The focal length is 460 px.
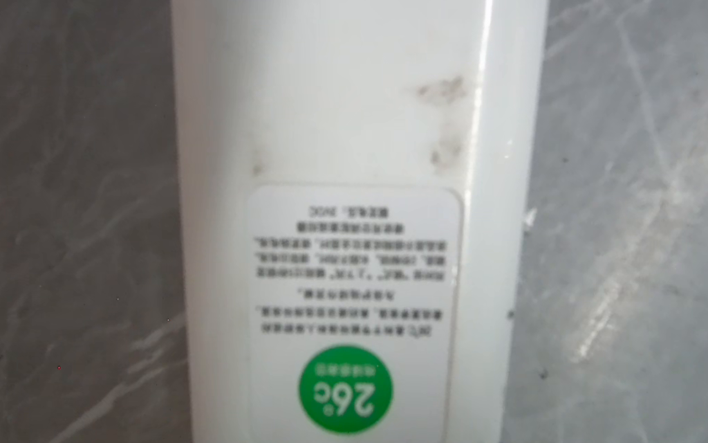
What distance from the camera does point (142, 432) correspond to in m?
0.110

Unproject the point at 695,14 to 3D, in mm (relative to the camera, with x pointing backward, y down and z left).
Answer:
(-74, -31, -54)

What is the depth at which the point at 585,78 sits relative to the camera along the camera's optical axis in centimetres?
7.8

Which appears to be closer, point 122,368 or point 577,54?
point 577,54

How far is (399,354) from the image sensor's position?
0.239 ft

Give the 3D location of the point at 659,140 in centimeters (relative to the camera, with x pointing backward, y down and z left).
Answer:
(-7.9, -1.3, -5.2)

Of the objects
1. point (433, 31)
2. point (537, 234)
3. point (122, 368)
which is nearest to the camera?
point (433, 31)

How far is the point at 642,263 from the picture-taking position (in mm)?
85

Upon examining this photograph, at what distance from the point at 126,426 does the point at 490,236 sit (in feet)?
0.310

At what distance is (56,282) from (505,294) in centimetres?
9.5

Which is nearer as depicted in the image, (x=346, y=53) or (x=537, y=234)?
(x=346, y=53)

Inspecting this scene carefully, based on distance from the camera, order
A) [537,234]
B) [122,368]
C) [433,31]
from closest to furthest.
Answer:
[433,31] → [537,234] → [122,368]

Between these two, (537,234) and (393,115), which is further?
(537,234)

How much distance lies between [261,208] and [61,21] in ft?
0.193

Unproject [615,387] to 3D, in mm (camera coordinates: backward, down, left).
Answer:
(-92, 30, -50)

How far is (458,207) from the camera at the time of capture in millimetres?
68

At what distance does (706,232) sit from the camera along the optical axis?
0.269 ft

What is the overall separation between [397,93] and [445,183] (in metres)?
0.014

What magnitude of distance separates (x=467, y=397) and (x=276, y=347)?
31mm

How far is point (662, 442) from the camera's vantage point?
9.3 centimetres

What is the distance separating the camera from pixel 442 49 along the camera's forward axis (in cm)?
6.3

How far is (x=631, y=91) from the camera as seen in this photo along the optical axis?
0.078 meters
